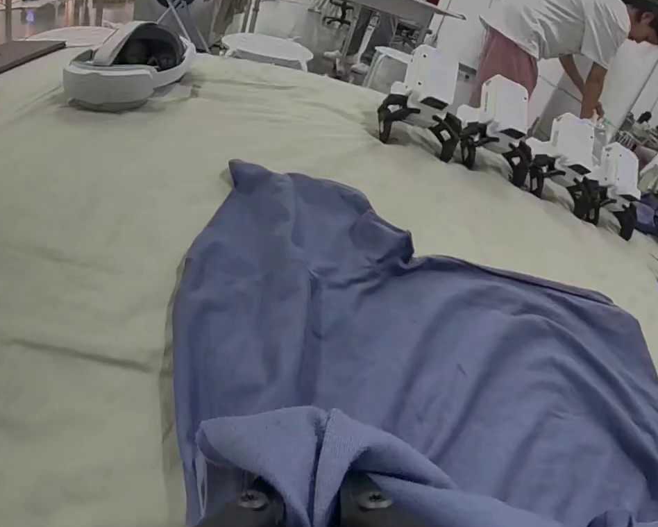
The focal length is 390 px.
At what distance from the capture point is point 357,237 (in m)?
0.386

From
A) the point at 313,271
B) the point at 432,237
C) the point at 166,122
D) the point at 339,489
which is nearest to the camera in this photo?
the point at 339,489

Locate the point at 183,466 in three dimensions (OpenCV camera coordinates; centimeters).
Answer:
(-8.1, 11.2, 18.9)

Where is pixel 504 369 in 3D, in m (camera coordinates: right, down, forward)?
(0.158, 0.092, 0.322)

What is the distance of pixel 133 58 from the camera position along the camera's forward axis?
25.35 inches

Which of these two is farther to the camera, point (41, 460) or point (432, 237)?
point (432, 237)

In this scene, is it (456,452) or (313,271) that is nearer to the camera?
(456,452)

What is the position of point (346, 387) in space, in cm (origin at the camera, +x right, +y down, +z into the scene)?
(1.3, 8.6, 26.3)

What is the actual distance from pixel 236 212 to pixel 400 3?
2050 millimetres

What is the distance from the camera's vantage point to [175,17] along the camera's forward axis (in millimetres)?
1886

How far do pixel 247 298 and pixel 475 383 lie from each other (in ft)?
0.638

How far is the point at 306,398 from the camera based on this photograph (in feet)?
0.806

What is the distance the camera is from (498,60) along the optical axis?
131.4 cm

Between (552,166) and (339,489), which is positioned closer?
(339,489)

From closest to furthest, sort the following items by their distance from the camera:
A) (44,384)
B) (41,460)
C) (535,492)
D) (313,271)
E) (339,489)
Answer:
1. (339,489)
2. (41,460)
3. (44,384)
4. (535,492)
5. (313,271)

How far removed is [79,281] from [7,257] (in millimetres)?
81

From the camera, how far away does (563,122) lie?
0.719m

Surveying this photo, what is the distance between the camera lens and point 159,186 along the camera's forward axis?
0.388 meters

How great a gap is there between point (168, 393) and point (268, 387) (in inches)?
2.56

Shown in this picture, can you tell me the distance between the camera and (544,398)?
1.015ft

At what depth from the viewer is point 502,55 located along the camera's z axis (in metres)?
1.295

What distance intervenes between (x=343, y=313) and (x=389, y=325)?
0.040 m

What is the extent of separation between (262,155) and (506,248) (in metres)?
0.348
